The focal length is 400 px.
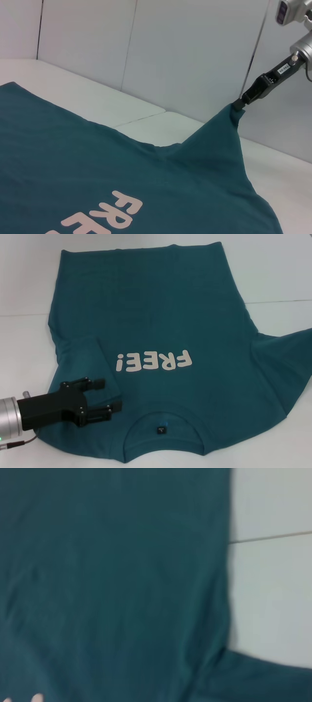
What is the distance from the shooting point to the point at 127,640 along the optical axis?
0.390 m

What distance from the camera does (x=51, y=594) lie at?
0.463 metres

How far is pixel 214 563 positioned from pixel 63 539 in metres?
0.205

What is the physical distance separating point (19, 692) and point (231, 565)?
24.2 cm

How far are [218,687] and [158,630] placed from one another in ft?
0.270

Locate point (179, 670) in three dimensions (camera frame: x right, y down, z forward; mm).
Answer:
(21, 75, 350)

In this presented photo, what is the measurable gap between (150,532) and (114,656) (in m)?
0.149

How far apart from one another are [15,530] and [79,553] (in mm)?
123

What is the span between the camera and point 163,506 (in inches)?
18.52

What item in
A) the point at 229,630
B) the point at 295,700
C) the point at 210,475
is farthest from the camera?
the point at 210,475

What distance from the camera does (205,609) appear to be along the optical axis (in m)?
0.373

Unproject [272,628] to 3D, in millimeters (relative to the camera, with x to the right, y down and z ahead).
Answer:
(100, 37, 341)

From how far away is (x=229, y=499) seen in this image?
17.21 inches

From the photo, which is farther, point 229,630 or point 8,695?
point 8,695

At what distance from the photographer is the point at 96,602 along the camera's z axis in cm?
43.1

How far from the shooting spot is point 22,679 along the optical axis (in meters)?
0.415

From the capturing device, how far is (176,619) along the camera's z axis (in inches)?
15.00

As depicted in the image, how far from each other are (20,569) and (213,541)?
243 millimetres

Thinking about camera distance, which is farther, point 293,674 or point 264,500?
point 264,500

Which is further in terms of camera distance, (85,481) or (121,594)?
(85,481)

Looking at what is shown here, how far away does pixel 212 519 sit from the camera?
0.431m

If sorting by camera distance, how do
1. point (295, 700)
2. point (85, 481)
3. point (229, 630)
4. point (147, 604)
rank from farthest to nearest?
point (85, 481), point (147, 604), point (229, 630), point (295, 700)

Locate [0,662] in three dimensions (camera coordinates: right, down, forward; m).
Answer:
(-0.162, 0.082, 0.438)
